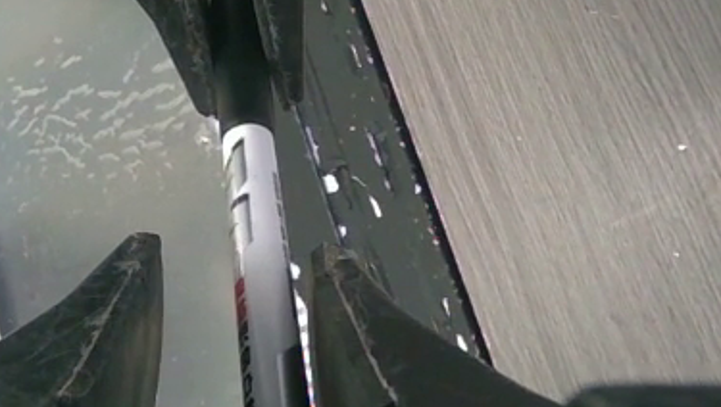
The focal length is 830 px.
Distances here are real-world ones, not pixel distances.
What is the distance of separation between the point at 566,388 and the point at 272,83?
0.320m

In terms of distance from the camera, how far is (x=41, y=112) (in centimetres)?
65.8

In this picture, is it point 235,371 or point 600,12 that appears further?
point 235,371

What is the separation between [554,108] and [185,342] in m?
0.300

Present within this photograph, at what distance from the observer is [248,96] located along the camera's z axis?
162 mm

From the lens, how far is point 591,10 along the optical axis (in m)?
0.425

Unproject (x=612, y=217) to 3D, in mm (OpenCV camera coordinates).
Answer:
(120, 6, 425)

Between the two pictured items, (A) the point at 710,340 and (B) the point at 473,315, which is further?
(B) the point at 473,315

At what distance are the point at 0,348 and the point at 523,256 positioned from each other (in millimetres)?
379

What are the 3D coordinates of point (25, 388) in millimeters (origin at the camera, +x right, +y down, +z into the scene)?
(-33, 19, 80)

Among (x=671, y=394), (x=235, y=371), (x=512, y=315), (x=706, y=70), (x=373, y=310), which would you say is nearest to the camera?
(x=671, y=394)

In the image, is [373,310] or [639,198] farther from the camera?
[639,198]

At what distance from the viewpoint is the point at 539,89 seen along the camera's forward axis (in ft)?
1.448

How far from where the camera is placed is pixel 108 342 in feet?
0.309

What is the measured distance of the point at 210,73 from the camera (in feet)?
0.555

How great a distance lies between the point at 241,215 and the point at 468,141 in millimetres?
329

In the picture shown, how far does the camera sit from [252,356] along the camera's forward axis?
0.440 feet

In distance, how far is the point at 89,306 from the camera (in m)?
0.107

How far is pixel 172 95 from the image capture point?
577 mm

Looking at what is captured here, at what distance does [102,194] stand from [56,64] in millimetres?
120

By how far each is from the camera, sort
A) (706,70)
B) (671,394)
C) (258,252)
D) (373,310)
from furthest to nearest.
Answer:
(706,70) → (258,252) → (373,310) → (671,394)

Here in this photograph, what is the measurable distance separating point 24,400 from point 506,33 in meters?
0.403

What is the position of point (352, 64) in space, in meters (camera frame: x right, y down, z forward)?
(-0.006, -0.084, 0.500)
